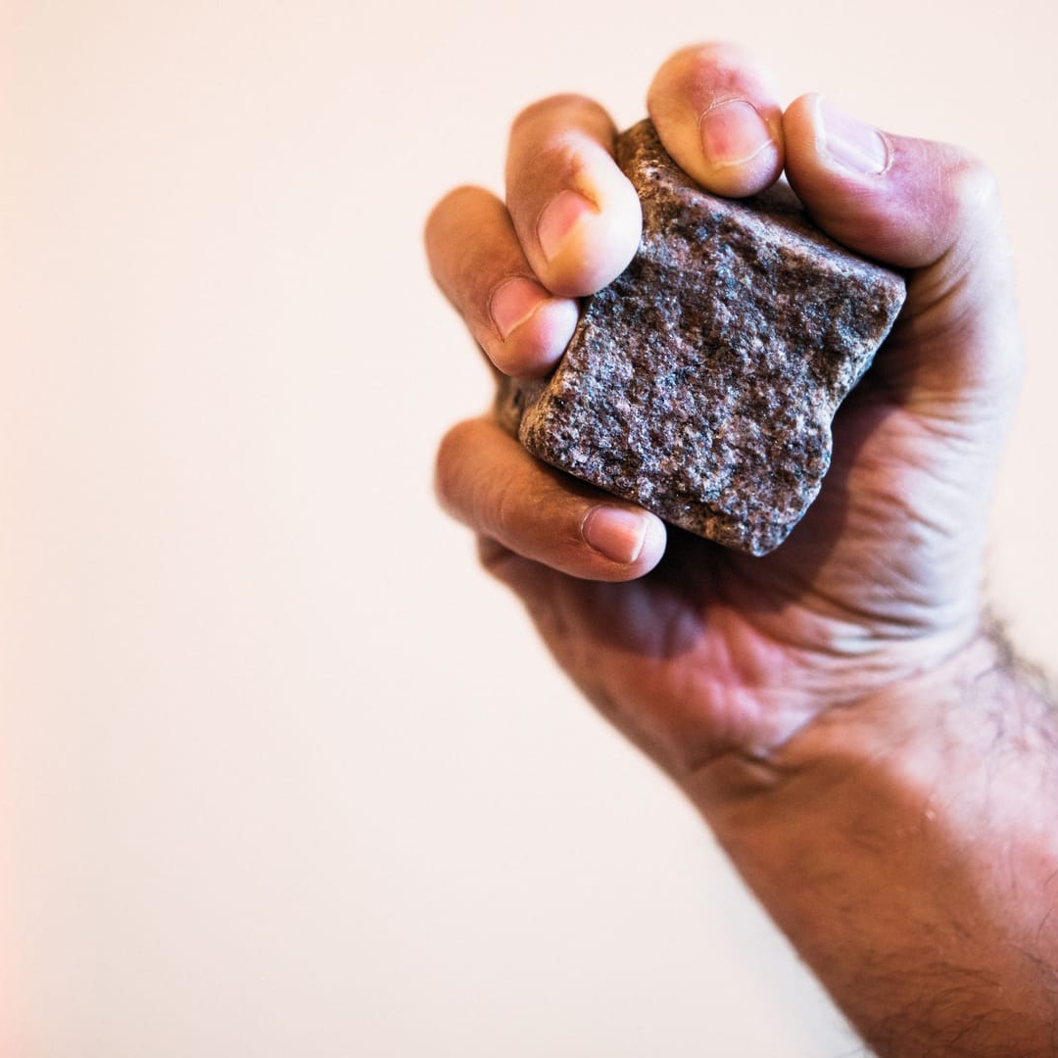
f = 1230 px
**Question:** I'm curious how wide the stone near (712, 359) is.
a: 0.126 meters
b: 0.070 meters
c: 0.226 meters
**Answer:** b

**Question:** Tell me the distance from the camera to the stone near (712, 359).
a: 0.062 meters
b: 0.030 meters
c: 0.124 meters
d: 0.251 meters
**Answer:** d

